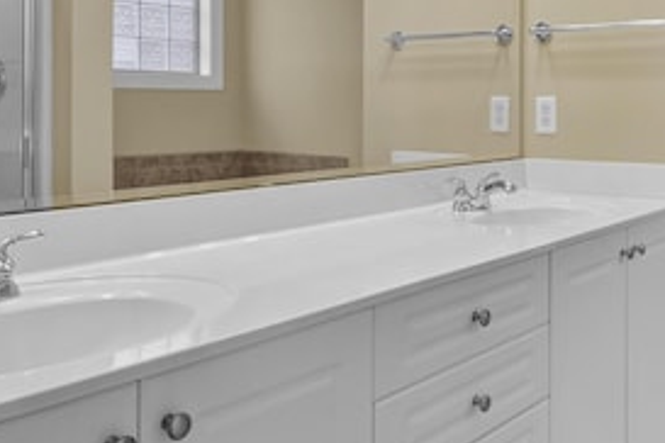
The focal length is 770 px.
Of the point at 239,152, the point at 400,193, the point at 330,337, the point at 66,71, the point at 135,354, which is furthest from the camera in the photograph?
the point at 400,193

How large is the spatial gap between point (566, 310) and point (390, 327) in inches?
20.9

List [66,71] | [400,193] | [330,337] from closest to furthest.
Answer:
[330,337] < [66,71] < [400,193]

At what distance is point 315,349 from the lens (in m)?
1.07

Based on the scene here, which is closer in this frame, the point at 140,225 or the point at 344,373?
the point at 344,373

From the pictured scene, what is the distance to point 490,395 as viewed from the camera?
1.37 meters

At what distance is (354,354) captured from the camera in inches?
44.3

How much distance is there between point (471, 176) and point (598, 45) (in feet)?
1.77

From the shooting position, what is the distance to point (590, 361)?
163 centimetres

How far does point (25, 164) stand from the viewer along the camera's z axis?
1.30 metres

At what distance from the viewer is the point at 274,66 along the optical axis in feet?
5.33

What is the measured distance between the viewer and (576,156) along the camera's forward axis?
2220 mm

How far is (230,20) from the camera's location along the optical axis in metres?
1.53

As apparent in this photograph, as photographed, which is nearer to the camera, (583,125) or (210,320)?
(210,320)

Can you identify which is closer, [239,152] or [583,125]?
[239,152]

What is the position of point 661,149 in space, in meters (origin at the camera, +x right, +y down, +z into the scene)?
(0.92, -0.19, 2.03)

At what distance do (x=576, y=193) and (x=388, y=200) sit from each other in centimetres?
64

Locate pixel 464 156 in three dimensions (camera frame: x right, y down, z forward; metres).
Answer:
(0.38, -0.19, 2.18)

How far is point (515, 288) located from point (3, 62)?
0.91 meters

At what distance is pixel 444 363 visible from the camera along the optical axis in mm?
1270

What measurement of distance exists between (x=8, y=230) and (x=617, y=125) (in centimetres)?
156

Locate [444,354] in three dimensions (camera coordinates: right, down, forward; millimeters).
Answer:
(186, 209, 1269)

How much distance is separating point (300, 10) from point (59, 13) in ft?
1.75
